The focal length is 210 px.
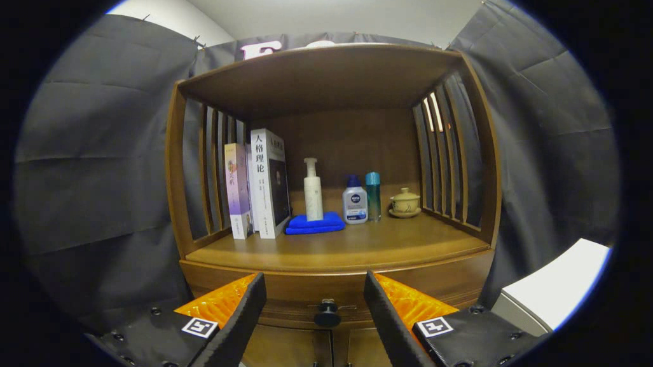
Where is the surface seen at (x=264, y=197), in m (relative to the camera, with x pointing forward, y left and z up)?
(0.417, 0.129, -0.032)

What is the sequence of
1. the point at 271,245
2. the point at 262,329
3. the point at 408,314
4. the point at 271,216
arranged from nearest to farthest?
the point at 408,314, the point at 262,329, the point at 271,245, the point at 271,216

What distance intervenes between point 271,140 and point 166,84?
3.276ft

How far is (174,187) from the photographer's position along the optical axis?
29.9 cm

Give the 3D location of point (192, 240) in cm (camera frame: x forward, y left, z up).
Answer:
(32.3, 25.5, -12.3)

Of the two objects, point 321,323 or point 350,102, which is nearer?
point 321,323

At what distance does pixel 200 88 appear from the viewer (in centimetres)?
32.5

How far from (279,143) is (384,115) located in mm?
335

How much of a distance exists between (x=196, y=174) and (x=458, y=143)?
38.59 inches

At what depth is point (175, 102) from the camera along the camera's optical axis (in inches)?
11.64

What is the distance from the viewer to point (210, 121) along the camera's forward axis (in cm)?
45.1

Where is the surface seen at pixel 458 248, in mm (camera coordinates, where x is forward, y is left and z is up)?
(267, -212, -115)

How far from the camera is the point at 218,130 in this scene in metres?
0.474

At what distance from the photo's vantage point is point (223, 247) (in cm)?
35.1

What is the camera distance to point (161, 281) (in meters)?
0.565

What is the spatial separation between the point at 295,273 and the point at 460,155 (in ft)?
1.251

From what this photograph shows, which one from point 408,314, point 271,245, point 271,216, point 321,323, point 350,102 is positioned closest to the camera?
point 408,314

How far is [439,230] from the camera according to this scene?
1.231 ft

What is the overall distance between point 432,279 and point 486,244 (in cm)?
11.6

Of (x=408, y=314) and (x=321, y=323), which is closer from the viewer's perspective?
(x=408, y=314)

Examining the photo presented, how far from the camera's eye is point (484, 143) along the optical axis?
26.0cm

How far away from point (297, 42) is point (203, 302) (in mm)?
1642

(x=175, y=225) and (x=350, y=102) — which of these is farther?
(x=350, y=102)
